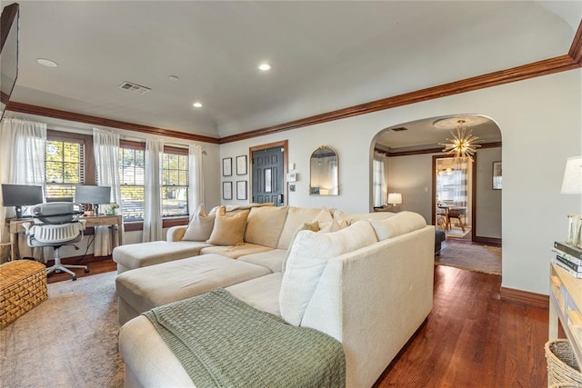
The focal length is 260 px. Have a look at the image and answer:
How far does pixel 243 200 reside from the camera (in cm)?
590

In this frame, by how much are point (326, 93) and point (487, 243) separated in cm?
514

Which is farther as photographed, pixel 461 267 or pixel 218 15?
pixel 461 267

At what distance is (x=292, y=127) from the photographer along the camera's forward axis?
4859mm

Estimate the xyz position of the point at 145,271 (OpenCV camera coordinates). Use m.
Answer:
(-1.20, 0.64, 2.19)

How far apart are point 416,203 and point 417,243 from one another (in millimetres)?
5821

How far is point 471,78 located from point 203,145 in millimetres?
5098

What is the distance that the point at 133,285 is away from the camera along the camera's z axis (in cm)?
193

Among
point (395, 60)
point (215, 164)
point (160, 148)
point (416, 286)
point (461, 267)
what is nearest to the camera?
point (416, 286)

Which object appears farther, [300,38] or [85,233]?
[85,233]

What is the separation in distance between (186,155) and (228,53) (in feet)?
10.9

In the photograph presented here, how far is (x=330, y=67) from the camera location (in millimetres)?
3367

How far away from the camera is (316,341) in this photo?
1135mm

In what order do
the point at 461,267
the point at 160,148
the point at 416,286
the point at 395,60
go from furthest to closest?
the point at 160,148, the point at 461,267, the point at 395,60, the point at 416,286

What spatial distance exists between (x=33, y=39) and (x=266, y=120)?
10.9 feet

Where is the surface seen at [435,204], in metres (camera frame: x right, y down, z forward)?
(3.75, 0.28, 6.87)

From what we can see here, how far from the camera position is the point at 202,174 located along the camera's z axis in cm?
590

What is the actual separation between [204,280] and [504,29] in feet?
11.7

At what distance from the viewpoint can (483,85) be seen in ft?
9.62

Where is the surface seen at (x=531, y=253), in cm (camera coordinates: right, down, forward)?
(245, 60, 269)

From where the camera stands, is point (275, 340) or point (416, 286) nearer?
point (275, 340)

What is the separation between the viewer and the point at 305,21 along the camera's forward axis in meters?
2.42

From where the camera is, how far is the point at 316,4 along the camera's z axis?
86.2 inches
